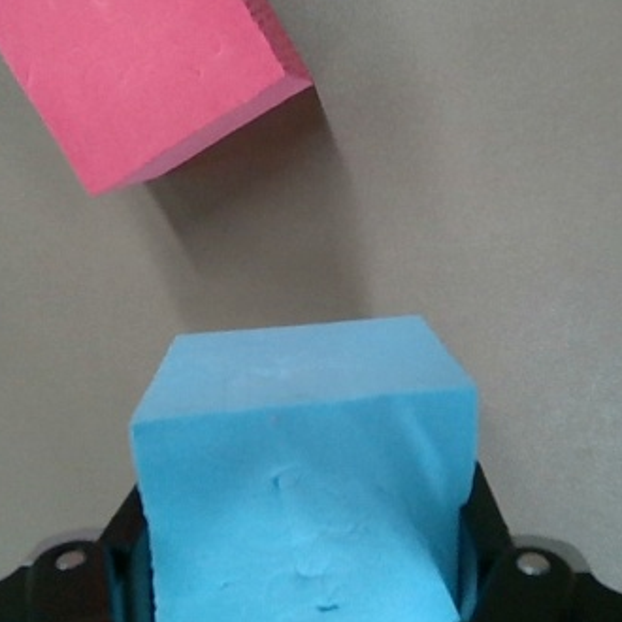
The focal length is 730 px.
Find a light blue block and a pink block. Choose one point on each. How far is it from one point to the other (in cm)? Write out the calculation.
Light blue block: pixel (304, 453), depth: about 12.5 cm
Pink block: pixel (132, 23), depth: about 18.3 cm
Difference in the image plane: about 10.3 cm
Depth difference = 18.3 - 12.5 = 5.8 cm
Straight-line distance = sqrt(difference in the image plane^2 + depth difference^2) = sqrt(10.3^2 + 5.8^2) = 11.8 cm
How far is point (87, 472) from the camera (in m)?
0.27
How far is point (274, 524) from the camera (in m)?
0.13
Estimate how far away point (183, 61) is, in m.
0.18
